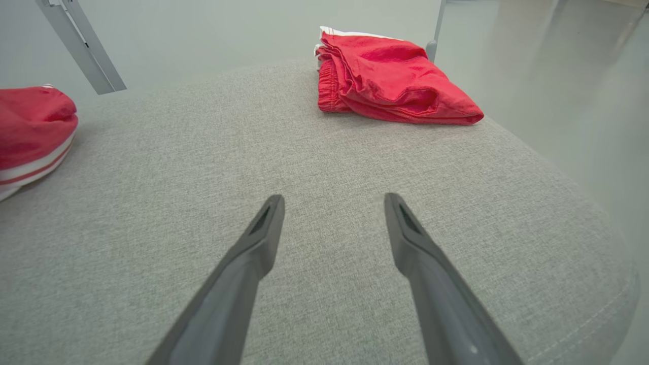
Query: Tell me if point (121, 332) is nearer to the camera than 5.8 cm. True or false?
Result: False
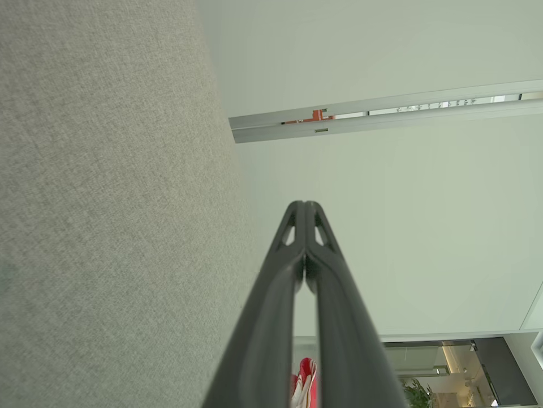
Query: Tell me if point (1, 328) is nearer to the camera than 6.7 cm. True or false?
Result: False
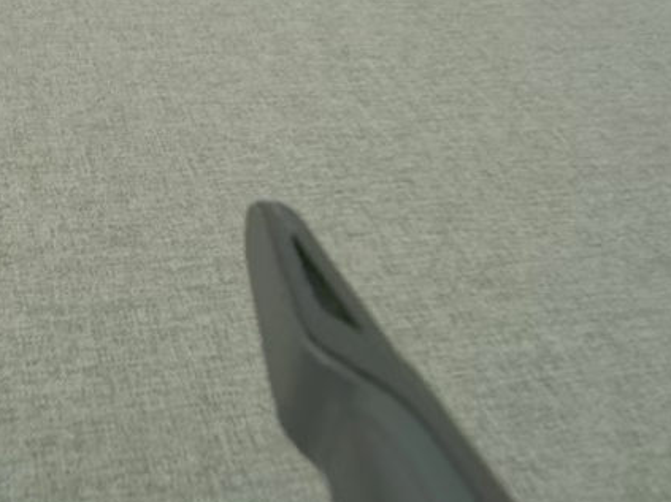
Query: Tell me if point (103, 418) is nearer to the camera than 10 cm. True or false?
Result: False
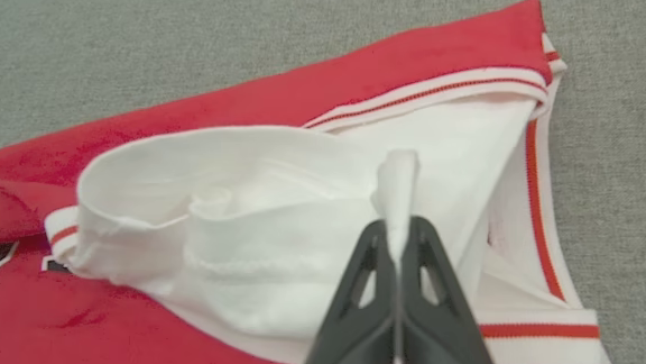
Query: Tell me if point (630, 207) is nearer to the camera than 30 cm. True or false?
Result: True
